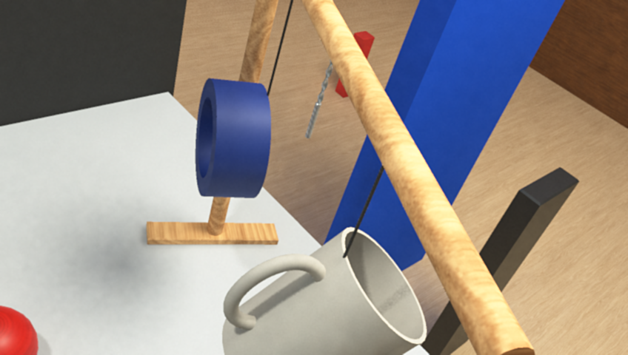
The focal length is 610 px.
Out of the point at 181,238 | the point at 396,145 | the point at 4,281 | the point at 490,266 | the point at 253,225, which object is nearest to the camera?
the point at 396,145

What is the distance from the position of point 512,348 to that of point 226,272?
0.530 meters

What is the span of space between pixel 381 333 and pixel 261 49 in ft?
1.060

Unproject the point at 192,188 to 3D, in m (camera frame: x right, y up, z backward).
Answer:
(-0.163, -0.014, -0.812)

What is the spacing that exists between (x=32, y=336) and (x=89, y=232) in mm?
190

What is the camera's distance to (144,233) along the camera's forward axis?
72.9cm

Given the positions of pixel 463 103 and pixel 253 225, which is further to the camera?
pixel 463 103

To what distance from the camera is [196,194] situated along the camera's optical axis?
805 mm

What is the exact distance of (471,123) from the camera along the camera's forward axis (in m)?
1.405

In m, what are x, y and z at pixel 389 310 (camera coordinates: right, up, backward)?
(0.054, -0.096, -0.436)

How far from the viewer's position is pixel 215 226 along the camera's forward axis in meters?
0.730

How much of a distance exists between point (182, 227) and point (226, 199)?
0.247ft

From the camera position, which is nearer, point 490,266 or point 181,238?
point 181,238

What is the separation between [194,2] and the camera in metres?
2.749

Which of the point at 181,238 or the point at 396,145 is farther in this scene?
the point at 181,238

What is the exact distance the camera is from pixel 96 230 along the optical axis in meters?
0.713

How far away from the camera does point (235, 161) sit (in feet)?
1.722

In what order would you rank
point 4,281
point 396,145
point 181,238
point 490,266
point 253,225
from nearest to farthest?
point 396,145, point 4,281, point 181,238, point 253,225, point 490,266

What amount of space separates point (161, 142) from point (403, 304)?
1.767 ft

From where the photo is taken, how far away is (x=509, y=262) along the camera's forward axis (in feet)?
4.357

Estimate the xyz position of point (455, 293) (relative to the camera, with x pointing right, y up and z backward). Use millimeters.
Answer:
(57, -47, -244)

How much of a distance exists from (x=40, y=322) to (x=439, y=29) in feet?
2.539

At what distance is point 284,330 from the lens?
14.96 inches
